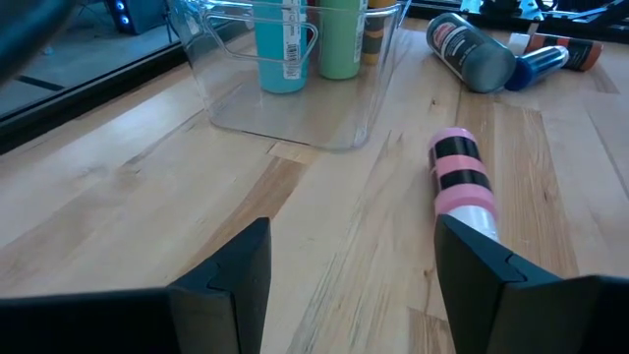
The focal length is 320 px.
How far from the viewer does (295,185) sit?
0.750 ft

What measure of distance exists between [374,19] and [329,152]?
0.104 m

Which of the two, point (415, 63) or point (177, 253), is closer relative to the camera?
point (177, 253)

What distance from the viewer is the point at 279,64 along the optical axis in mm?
220

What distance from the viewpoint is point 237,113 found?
27.0cm

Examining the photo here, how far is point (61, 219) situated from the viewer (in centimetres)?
20.1

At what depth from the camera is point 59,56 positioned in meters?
2.635

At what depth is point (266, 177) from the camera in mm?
235

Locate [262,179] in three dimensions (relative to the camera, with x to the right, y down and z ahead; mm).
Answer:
(-39, -1, 233)

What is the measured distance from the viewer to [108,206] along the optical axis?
21.1 centimetres

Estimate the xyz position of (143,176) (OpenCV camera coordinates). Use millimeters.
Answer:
(-128, -3, 235)

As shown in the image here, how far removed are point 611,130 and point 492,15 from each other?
31.9cm

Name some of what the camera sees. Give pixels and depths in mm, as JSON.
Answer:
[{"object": "pink bottle", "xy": [462, 182], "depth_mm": 189}]

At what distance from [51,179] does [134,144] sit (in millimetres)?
62

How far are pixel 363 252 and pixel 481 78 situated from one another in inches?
10.05

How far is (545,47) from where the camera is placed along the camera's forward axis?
14.55 inches

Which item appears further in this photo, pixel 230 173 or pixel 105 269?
pixel 230 173

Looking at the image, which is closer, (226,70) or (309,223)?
(309,223)
